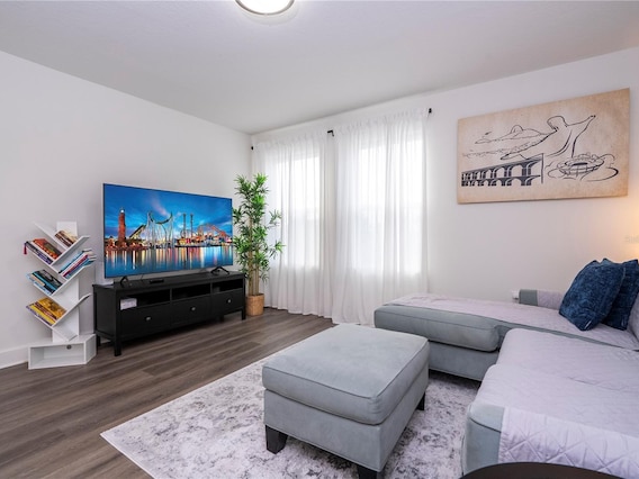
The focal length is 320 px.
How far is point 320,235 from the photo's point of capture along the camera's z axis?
423 centimetres

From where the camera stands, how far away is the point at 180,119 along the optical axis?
3.88m

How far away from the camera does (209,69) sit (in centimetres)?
286

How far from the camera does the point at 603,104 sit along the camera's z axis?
9.10 ft

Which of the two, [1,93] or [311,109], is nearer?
[1,93]

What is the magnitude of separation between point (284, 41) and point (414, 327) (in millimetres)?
2391

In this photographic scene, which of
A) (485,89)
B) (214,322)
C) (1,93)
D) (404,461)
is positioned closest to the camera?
(404,461)

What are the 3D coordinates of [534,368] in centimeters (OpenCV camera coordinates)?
(94, 56, 143)

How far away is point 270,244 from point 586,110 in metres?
3.71

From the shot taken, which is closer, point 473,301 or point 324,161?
point 473,301

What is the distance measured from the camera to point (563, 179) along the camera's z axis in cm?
291

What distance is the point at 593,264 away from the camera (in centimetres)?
221

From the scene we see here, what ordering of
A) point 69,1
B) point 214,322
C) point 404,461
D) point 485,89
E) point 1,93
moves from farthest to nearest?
point 214,322 → point 485,89 → point 1,93 → point 69,1 → point 404,461

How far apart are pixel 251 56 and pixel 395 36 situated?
1.18 metres

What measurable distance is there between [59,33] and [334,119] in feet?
9.30

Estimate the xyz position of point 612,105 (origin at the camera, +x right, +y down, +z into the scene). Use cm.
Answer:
(243, -112, 275)

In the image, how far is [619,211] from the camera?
2765mm

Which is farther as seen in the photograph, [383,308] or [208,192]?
[208,192]

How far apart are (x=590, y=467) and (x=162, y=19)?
10.3ft

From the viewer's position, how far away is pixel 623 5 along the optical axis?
2.18 meters

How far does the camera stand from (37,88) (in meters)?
2.69

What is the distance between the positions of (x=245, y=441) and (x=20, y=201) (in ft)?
9.07

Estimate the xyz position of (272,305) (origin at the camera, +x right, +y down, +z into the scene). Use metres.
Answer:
(-0.70, 0.98, 4.66)
